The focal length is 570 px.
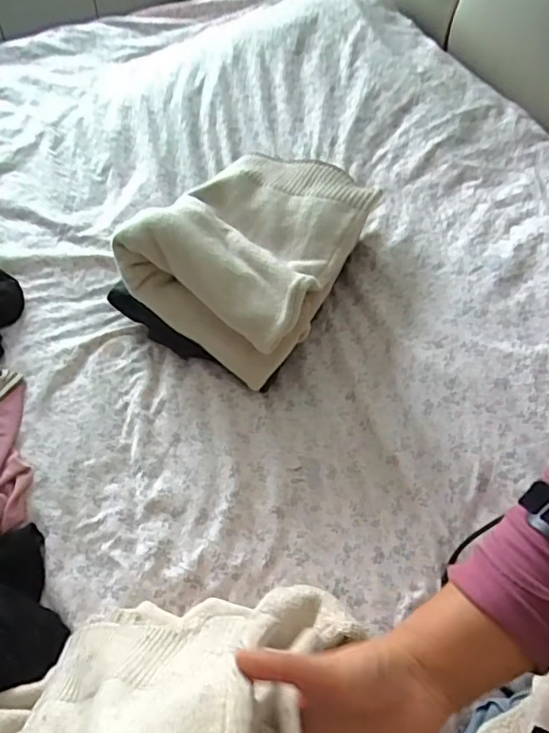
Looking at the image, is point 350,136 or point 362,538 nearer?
point 362,538

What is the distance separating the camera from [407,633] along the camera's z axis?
0.332 m

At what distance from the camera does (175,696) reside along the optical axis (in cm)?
28.8

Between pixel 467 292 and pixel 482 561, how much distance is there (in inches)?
15.55

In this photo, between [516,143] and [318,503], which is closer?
[318,503]

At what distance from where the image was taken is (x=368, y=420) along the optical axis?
2.037 ft

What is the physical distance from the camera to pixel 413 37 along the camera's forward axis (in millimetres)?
1039

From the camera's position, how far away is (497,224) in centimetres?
73.4

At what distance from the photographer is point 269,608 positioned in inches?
16.73

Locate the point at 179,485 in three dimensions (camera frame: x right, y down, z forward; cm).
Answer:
(-9.8, 12.3, 57.0)

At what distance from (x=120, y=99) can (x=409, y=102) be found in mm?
542

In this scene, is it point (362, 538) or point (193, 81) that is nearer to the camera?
point (362, 538)

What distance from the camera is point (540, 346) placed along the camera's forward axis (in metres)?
0.594

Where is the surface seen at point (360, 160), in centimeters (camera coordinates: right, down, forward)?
(12.5, -29.9, 86.3)

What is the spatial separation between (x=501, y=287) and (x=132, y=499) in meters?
0.467

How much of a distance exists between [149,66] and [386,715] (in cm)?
122.4

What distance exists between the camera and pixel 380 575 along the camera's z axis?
51.4cm

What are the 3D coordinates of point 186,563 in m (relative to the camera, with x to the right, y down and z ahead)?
(-0.083, 0.186, 0.516)

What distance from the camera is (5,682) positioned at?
1.420 ft

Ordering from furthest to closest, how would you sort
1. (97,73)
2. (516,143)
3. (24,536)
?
(97,73) > (516,143) > (24,536)

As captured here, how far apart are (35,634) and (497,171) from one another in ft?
2.597

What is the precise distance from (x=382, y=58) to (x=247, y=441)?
2.332 ft

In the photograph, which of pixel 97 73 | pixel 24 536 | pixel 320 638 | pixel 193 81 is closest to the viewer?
pixel 320 638
